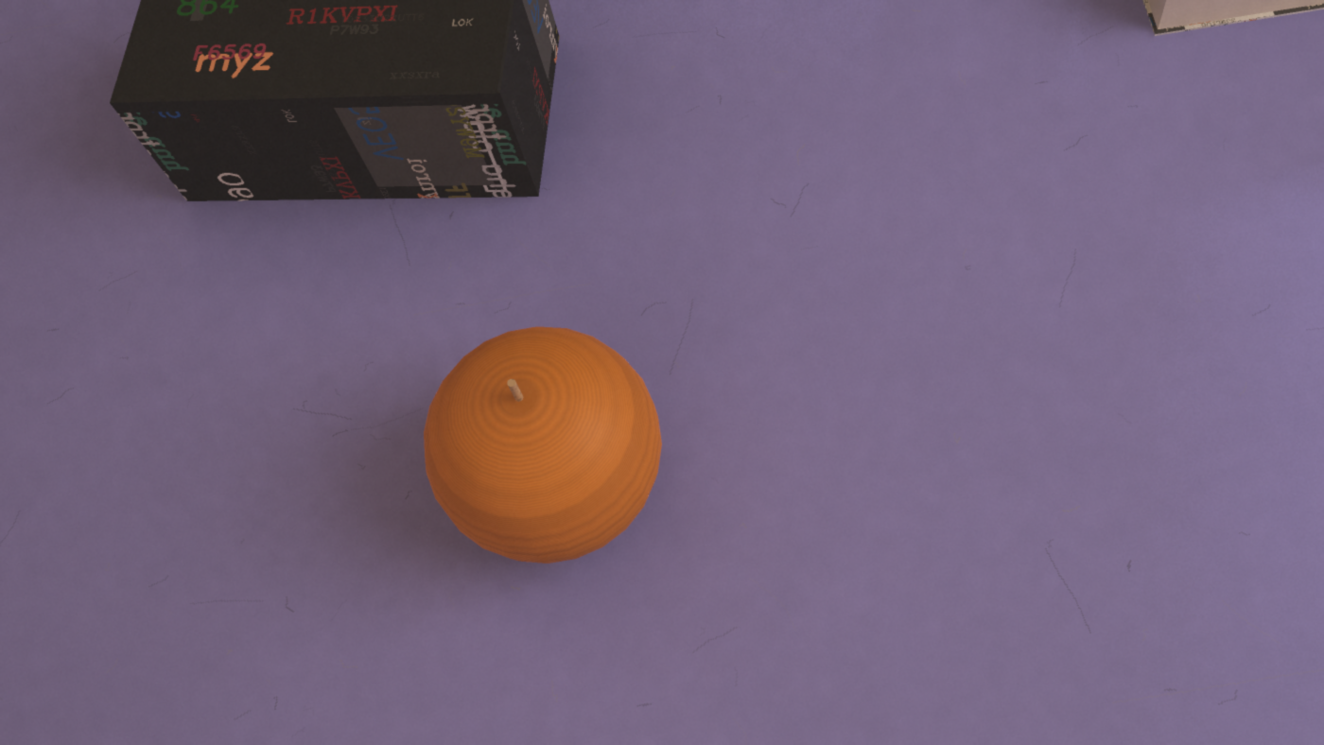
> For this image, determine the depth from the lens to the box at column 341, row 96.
It's about 472 millimeters away.
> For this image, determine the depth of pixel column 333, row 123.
It's about 486 millimeters away.
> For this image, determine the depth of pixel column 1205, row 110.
It's about 499 millimeters away.
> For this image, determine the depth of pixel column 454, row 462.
It's about 408 millimeters away.
